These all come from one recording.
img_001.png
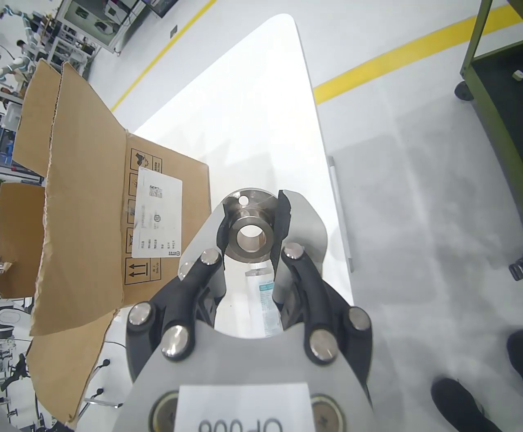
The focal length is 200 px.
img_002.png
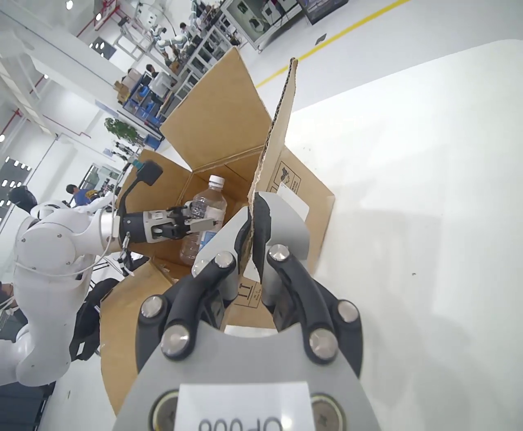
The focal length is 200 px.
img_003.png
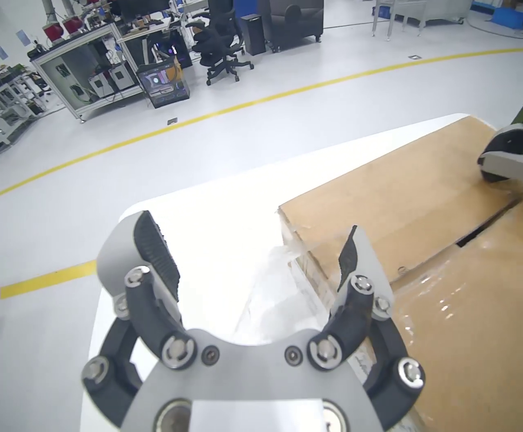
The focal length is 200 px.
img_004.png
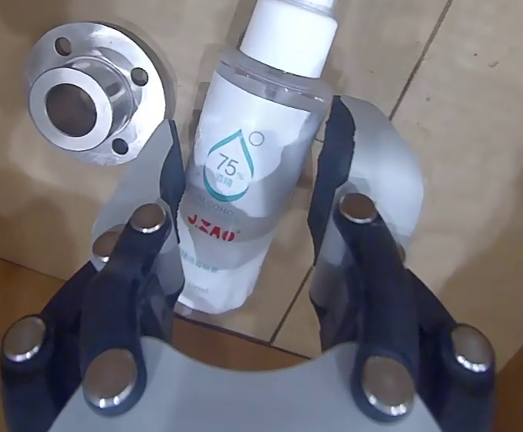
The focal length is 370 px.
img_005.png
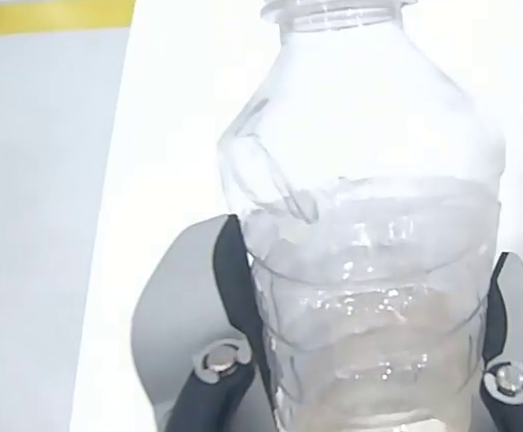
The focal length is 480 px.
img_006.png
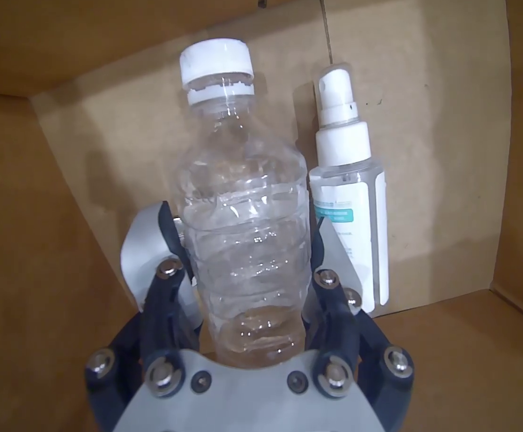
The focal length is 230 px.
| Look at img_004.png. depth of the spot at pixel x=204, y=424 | 6.2 centimetres. |
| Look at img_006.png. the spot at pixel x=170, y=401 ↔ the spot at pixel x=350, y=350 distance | 5.2 centimetres. |
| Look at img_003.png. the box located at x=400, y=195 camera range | 20.0 centimetres. |
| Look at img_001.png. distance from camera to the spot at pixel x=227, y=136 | 39.6 centimetres. |
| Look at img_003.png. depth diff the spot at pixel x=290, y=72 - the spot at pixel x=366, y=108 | 66.7 centimetres. |
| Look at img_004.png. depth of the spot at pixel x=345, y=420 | 6.4 centimetres. |
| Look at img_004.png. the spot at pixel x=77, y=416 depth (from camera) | 6.2 centimetres. |
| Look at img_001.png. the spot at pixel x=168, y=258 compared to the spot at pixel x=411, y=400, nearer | The spot at pixel x=168, y=258. |
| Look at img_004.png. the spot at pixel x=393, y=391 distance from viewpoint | 6.5 centimetres. |
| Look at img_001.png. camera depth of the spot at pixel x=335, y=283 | 23.5 centimetres. |
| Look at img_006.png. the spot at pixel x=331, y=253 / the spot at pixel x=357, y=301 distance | 2.3 centimetres. |
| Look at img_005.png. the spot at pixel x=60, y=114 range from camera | 140.4 centimetres. |
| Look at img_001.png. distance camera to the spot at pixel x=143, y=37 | 237.0 centimetres. |
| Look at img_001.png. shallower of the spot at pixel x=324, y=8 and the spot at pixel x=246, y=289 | The spot at pixel x=246, y=289. |
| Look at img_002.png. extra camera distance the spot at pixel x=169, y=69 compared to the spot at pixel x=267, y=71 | 210.0 centimetres. |
